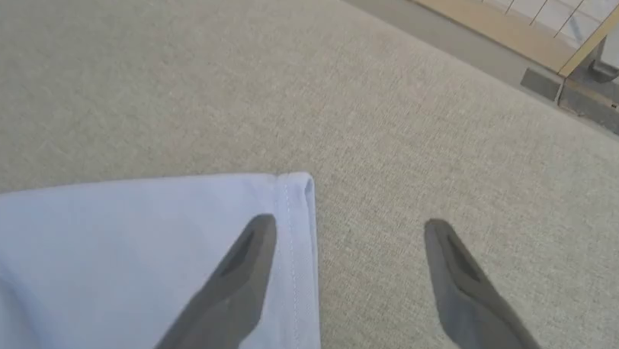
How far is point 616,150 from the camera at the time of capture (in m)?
0.239

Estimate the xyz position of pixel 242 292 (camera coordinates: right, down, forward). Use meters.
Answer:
(-0.015, 0.027, 0.086)

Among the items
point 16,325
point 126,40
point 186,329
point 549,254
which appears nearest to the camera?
point 186,329

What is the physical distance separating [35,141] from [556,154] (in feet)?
1.012

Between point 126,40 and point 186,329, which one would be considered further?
point 126,40

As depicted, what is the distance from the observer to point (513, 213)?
208 millimetres

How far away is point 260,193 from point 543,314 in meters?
0.161

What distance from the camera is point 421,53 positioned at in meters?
0.263

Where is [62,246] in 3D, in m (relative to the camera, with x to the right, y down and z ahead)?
(-0.119, 0.035, 0.188)

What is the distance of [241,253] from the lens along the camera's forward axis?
9.6cm

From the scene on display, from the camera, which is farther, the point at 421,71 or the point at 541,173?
the point at 421,71

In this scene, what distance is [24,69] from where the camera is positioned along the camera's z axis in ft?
0.767

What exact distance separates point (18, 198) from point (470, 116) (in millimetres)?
259

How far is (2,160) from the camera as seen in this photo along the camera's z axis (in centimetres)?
20.8

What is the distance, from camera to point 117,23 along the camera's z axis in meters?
0.253

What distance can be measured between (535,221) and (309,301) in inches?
5.40

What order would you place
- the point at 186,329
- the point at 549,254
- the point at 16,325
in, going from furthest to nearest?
the point at 549,254
the point at 16,325
the point at 186,329

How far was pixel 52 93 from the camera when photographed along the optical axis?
226 millimetres

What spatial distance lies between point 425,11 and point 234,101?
682 mm

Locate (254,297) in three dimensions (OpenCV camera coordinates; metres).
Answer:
(-0.013, 0.030, 0.090)

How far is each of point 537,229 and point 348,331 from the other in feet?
0.404

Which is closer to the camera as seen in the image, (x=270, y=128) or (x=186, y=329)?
(x=186, y=329)

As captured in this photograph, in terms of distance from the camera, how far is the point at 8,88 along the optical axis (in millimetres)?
227
